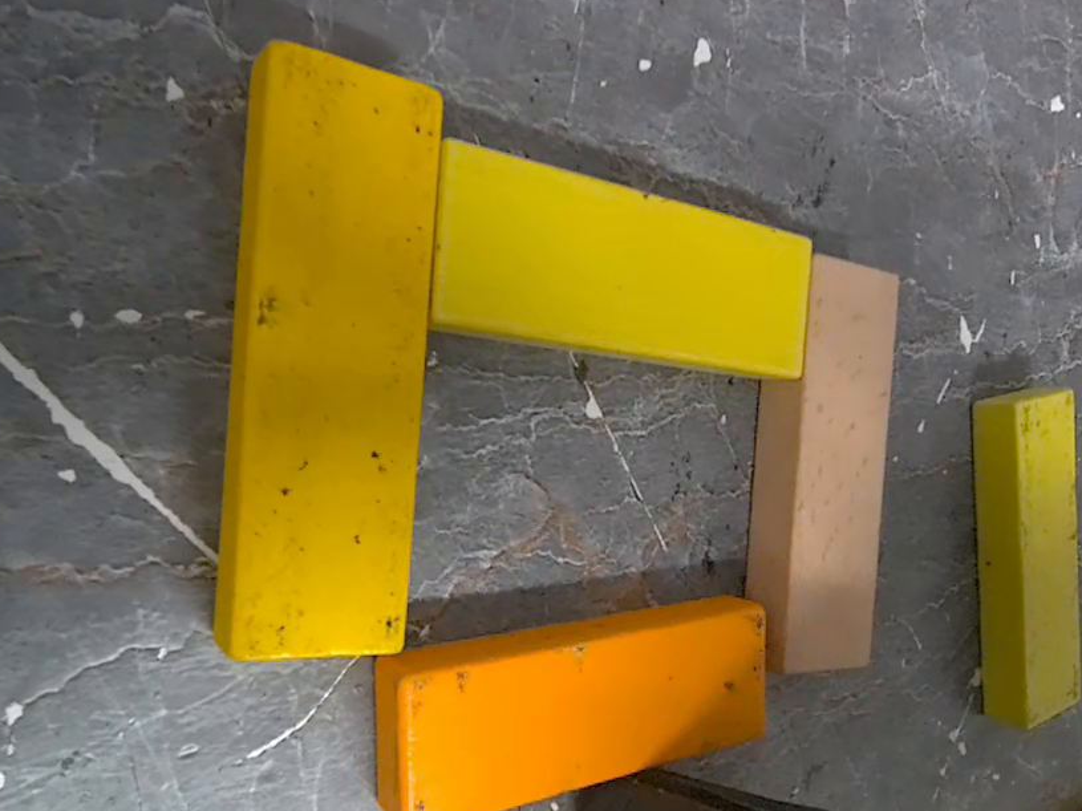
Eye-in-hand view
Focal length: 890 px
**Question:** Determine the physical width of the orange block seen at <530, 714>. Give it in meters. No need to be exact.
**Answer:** 0.03 meters

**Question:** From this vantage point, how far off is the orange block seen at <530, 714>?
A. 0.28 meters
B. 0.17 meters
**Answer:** B.

